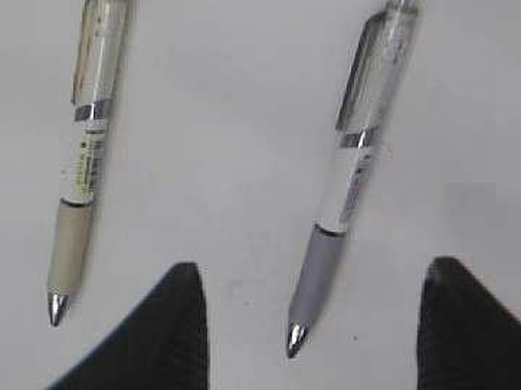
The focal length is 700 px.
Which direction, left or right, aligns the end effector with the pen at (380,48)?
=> Should be right.
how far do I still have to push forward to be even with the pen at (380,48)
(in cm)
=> About 12.5 cm, forward only.
